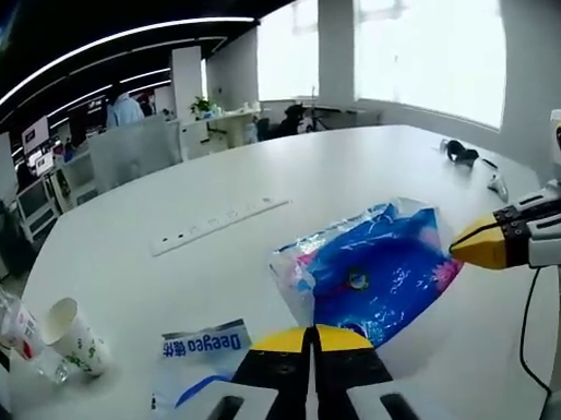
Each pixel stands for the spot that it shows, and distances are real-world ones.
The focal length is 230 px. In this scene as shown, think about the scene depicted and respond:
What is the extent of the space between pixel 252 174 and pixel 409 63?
7.429ft

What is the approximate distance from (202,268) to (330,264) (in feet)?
0.782

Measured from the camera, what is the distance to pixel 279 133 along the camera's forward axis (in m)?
2.522

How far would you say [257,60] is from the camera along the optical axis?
12.552 feet

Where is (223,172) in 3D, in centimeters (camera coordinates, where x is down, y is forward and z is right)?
(-11.8, 70.8, -18.1)

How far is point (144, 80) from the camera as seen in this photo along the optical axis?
14.843ft

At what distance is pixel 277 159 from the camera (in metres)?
0.777

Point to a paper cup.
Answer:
(76,335)

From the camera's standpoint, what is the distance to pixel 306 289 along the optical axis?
5.41 inches

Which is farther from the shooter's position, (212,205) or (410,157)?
(410,157)

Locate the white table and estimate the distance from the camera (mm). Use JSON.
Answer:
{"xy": [260, 168], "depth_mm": 709}

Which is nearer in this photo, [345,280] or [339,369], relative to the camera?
[339,369]

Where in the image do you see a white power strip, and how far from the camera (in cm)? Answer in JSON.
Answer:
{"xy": [218, 225], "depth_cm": 43.2}

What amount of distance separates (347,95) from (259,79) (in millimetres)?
2211

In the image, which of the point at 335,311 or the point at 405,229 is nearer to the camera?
the point at 335,311

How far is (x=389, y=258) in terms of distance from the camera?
0.156 metres

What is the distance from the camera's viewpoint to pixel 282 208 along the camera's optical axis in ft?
1.539

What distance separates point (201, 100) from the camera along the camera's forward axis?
121.64 inches

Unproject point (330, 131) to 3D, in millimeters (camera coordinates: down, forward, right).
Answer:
(-441, 1216, 268)

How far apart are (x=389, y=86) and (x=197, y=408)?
2763 mm

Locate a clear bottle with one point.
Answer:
(9, 319)
